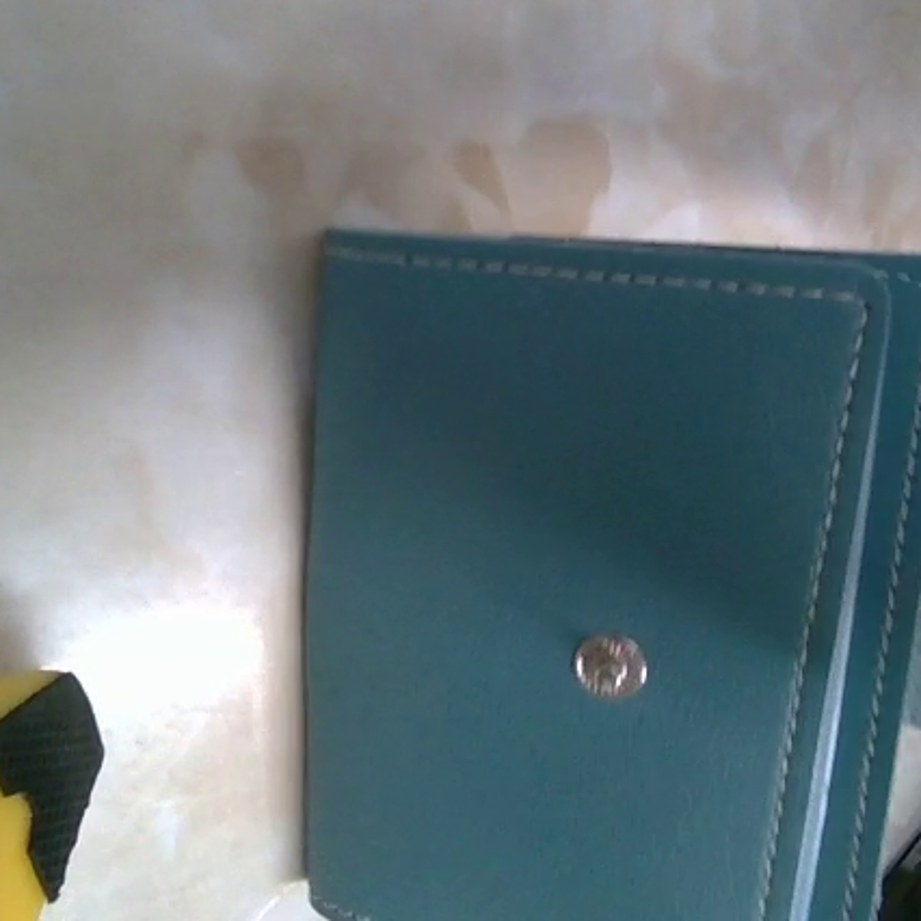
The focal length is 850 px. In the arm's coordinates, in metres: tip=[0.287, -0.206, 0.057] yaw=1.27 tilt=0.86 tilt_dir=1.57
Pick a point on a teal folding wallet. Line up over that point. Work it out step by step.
Teal folding wallet: pixel (658, 450)
Where the gripper would land: (295, 606)
Gap right in the image ~ 0.020 m
Gap up in the image ~ 0.027 m
Image right, in the arm's axes = (cos(yaw), sin(yaw)) = (cos(1.27), sin(1.27)) = (0.296, 0.955)
Image up, in the arm's axes = (-sin(yaw), cos(yaw)) = (-0.955, 0.296)
Move = gap right * image right + gap up * image up = 0.020 * (0.296, 0.955) + 0.027 * (-0.955, 0.296) = (-0.020, 0.027) m
Goal = tip + move = (0.287, -0.206) + (-0.020, 0.027) = (0.267, -0.179) m
Length of the move = sqrt((-0.020)**2 + 0.027**2) = 0.034 m
Already lined up (within 0.02 m)? 0.034 >= 0.02, so no
